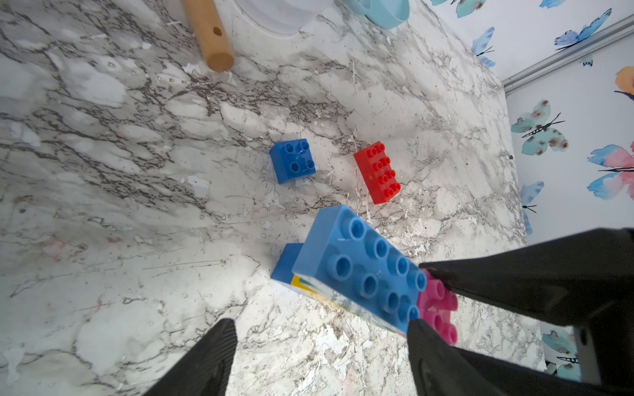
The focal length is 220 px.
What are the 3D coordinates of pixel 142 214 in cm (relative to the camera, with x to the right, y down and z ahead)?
(-11.9, 0.8, 14.9)

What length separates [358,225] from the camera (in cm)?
9.3

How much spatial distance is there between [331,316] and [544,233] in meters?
0.71

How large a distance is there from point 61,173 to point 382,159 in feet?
0.87

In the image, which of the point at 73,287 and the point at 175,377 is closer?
the point at 175,377

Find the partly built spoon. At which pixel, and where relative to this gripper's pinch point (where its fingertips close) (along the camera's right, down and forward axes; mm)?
(360,264), offset (16, -27, -5)

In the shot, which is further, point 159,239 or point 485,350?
point 485,350

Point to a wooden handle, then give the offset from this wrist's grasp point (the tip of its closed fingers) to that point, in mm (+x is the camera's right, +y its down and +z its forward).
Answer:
[210,37], offset (-81, -164, 68)

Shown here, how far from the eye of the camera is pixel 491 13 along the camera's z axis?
49.7 cm

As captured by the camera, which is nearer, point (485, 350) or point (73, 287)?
point (73, 287)

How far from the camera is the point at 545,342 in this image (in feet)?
1.88

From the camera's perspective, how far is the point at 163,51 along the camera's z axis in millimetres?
170

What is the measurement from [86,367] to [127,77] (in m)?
0.17

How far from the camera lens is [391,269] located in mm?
97

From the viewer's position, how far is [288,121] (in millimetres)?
223

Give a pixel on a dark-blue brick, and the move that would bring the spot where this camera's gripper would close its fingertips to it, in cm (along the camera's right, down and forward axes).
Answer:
(293,160), offset (-2.4, -8.5, 10.3)

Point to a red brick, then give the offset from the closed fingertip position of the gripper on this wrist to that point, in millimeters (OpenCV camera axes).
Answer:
(377, 172), offset (68, -82, 165)

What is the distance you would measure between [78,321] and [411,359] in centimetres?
17.8

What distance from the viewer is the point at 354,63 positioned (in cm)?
29.5

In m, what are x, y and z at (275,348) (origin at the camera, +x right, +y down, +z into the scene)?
(-0.037, 0.115, 0.185)

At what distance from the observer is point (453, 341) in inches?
4.03
